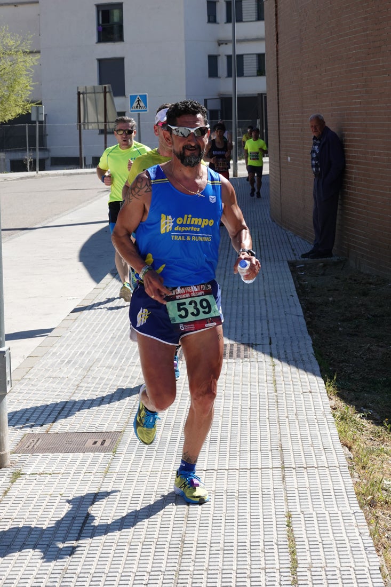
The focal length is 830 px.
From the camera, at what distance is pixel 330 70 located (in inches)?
453

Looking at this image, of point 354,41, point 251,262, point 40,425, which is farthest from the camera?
point 354,41

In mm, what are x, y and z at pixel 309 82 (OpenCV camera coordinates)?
(1757, -3263, 12766)

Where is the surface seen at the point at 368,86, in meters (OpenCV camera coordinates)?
(2.10, -2.52, 10.03)

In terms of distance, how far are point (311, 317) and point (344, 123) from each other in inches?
142

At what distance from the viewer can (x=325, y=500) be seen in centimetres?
424

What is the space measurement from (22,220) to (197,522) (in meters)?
15.4

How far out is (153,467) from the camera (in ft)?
15.7

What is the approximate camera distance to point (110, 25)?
174 ft

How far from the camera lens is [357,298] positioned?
9.29m

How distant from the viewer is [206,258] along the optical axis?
14.0 feet

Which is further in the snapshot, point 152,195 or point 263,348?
point 263,348

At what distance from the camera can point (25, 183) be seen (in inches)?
1313

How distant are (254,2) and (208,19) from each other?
3.34 meters

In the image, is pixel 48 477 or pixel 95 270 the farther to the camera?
pixel 95 270

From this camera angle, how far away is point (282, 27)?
48.1ft

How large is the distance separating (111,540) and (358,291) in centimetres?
616

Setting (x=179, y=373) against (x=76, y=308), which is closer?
(x=179, y=373)

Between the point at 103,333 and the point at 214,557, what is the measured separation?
447 cm

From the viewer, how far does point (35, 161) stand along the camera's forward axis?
5328cm

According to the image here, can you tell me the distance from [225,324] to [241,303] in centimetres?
96

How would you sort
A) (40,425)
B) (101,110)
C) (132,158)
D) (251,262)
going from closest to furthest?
(251,262)
(40,425)
(132,158)
(101,110)

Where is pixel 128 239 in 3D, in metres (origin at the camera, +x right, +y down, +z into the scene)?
(-0.35, -0.28, 4.31)
